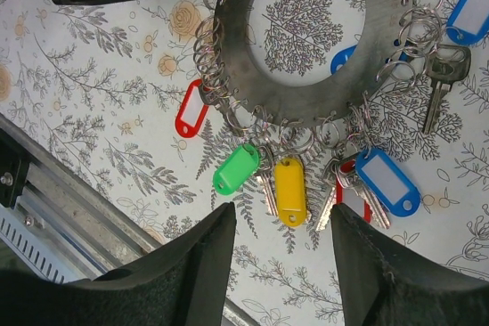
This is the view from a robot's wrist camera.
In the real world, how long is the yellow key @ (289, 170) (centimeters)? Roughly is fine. 5 cm
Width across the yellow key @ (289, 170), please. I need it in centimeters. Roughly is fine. 2 cm
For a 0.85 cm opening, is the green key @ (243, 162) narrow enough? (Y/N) N
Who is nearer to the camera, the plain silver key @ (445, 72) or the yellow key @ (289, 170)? the plain silver key
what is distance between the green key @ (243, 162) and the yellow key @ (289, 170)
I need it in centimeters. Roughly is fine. 4 cm
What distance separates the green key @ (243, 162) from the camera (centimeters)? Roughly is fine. 26 cm
